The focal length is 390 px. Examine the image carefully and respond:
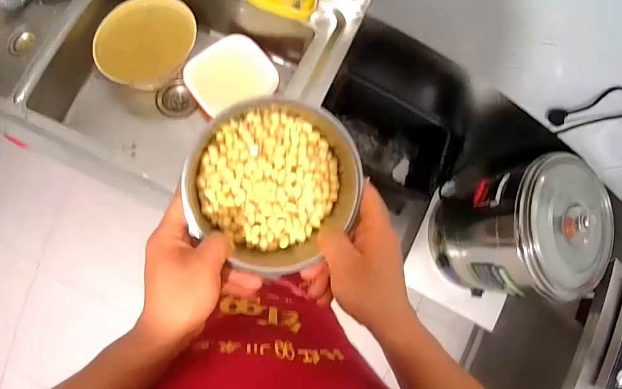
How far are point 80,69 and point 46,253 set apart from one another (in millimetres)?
874

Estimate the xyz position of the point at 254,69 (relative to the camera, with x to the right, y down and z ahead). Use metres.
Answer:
(-0.126, -0.292, 0.878)

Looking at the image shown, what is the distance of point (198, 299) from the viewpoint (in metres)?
0.29

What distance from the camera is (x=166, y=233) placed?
1.028 feet

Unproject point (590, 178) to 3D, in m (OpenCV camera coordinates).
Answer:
(0.762, -0.068, 0.870)

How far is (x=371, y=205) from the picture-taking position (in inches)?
13.57

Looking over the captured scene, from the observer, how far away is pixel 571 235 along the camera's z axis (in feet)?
2.67

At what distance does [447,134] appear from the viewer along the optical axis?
3.808 feet

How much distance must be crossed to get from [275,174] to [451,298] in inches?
43.38

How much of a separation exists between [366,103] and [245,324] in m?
1.01

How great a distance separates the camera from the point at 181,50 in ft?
2.76

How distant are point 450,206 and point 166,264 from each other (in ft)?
3.78

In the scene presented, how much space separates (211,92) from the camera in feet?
2.81

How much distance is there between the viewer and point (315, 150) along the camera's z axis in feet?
1.26

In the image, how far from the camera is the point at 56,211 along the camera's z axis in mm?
1306

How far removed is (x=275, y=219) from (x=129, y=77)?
672 mm

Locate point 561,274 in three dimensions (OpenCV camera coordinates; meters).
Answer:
(0.617, 0.173, 0.804)
